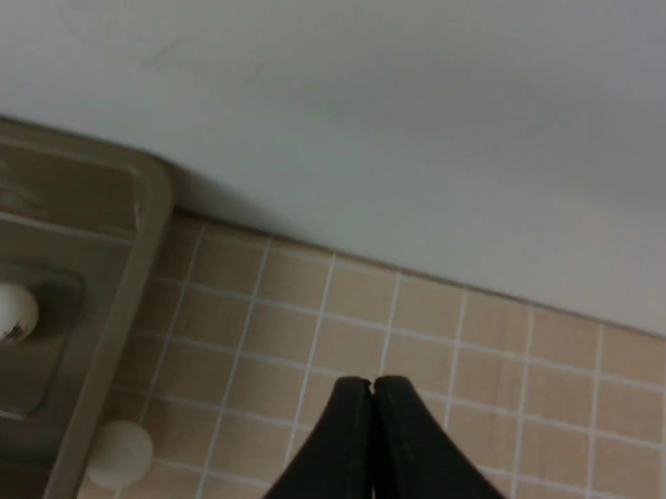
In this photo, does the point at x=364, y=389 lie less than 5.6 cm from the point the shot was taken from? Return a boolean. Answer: False
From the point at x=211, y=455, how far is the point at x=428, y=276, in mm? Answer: Just about 187 mm.
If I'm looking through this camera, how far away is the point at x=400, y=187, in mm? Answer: 333 mm, roughly.
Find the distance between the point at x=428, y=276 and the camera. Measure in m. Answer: The camera is 0.442 m from the point at x=428, y=276.
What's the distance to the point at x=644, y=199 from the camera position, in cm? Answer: That's 27.9 cm.
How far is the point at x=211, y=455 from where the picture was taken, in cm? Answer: I'd estimate 39.5 cm.
